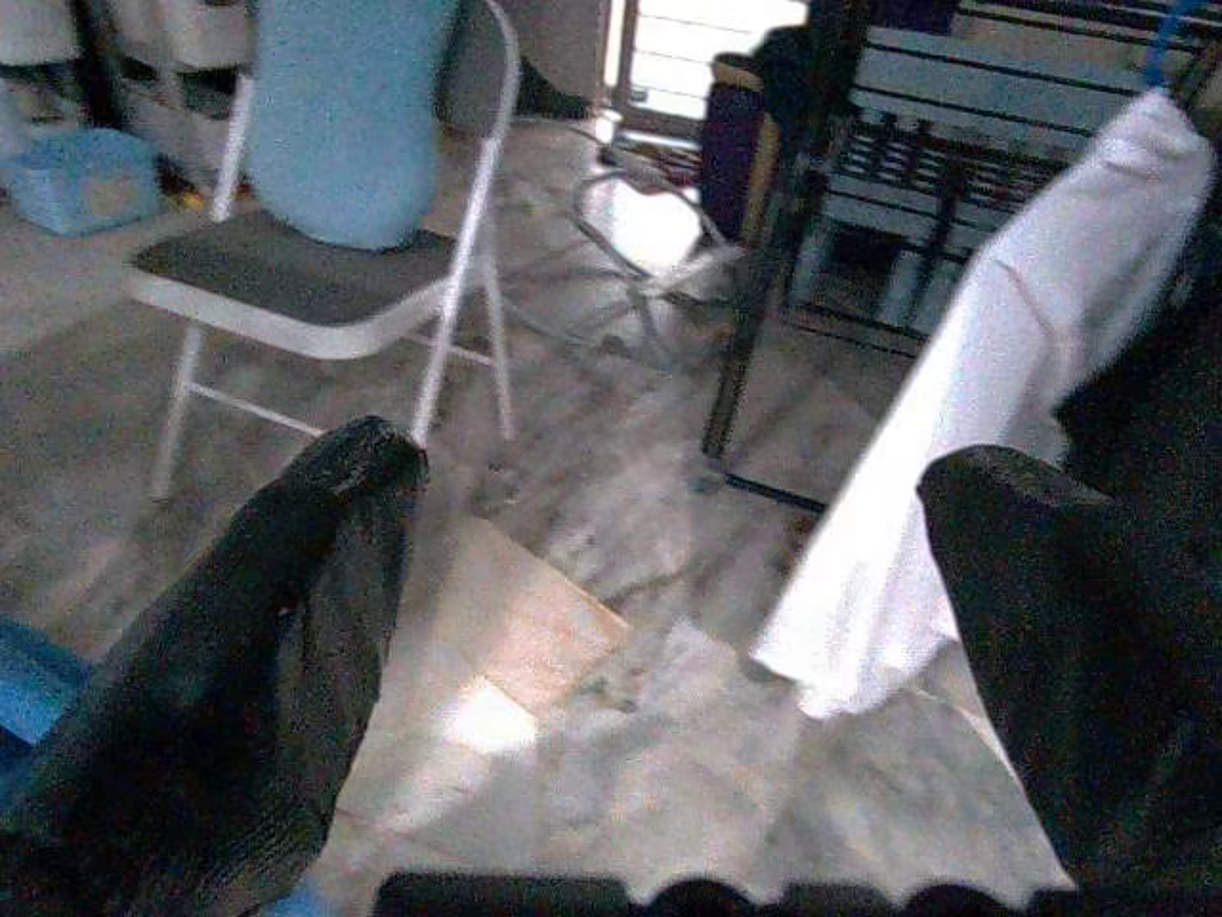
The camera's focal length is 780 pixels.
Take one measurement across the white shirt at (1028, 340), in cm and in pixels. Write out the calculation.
Physical size ≈ 70.5 cm
Edge pixels: (804, 714), (1172, 101)
Size in the image = sqrt((1172 - 804)^2 + (714 - 101)^2) = 715 px
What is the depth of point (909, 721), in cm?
100.1
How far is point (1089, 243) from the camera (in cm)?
65.3
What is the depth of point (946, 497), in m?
0.099
